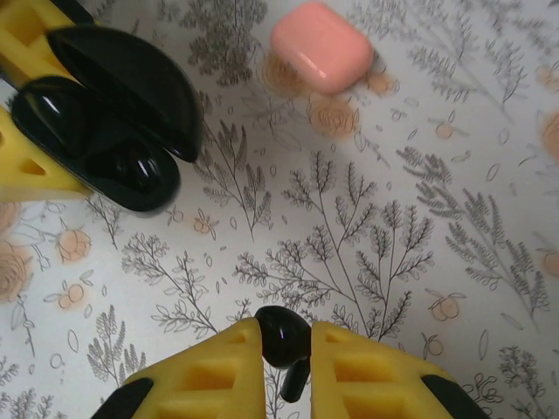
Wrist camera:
Query: Tell me which of the black earbud located at column 286, row 332 and the salmon-pink case is more distant from the lens.
[1] the salmon-pink case
[2] the black earbud
Result: [1]
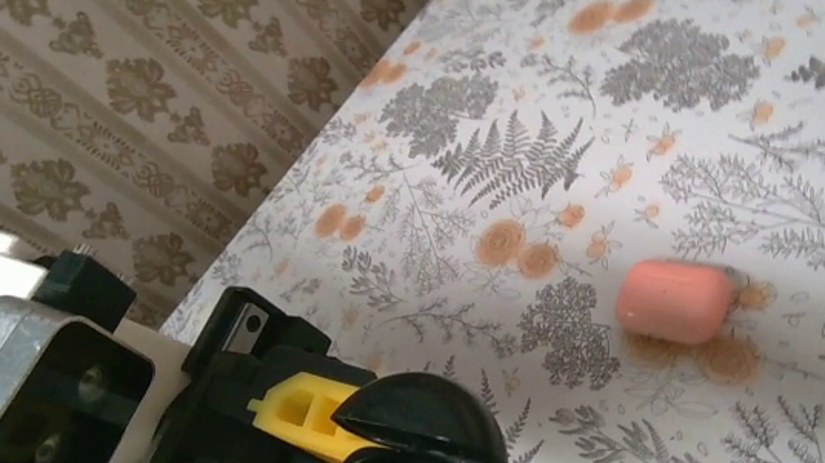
Query: Tell me which of the lid and the pink case is more distant from the lens.
[1] the pink case
[2] the lid
Result: [1]
